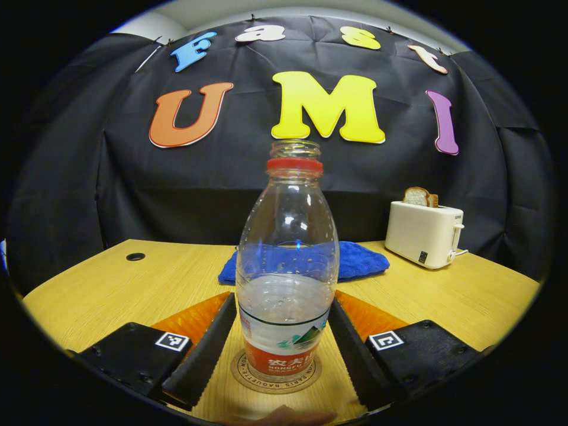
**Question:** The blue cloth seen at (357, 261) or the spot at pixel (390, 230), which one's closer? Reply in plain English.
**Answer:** The blue cloth seen at (357, 261) is closest.

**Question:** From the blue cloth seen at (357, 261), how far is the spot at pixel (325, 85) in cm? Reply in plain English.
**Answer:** ~57.8 cm

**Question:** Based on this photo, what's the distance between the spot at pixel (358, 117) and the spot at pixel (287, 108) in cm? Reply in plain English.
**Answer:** ~21.6 cm

